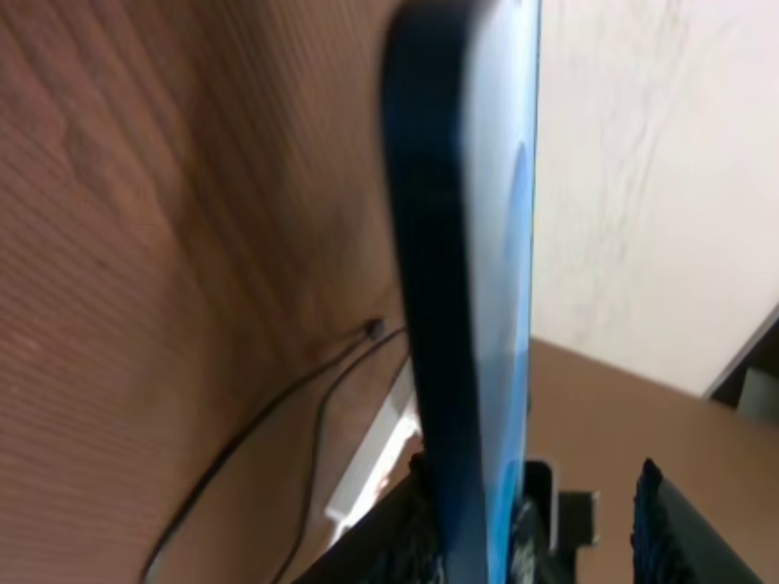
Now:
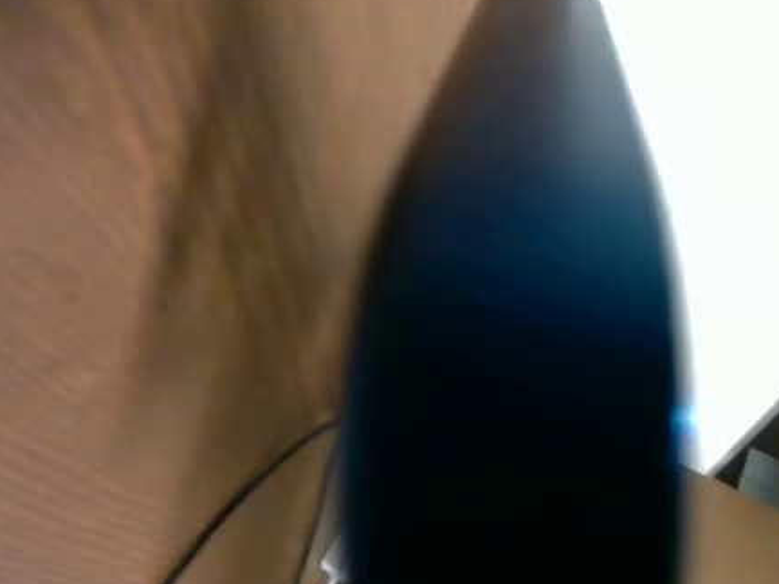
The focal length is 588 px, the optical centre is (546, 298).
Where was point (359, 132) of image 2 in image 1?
[297, 70]
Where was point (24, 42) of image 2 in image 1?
out of view
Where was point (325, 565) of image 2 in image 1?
[330, 511]
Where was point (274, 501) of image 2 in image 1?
[266, 456]
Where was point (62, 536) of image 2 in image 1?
[41, 504]
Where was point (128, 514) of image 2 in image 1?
[110, 478]
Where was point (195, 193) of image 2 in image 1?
[119, 146]
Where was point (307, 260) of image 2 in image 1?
[260, 211]
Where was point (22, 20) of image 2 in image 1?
out of view
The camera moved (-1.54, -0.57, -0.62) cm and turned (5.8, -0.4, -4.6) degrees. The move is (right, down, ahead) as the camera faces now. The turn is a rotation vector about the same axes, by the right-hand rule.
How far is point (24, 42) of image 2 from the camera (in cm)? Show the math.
In image 1: out of view, so can't triangulate
Depth by eye ≈ 15.3 cm
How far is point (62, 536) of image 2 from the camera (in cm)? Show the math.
In image 1: (41, 504)
Lens distortion: small
With the camera's turn undone = (41, 504) rotated by (-5.8, 0.4, 4.6) degrees = (11, 529)
Shift in x = 11 − 62 = -51 px
Pixels from centre = 11 − 546 = -535 px
Depth = (focal length × move right − pixels from centre × move ahead) / shift = (588 × (-1.54) − (-535) × (-0.62)) / (-51) = (-905.52 − 331.7) / (-51) = -1237.22 / (-51) = 24.3 cm
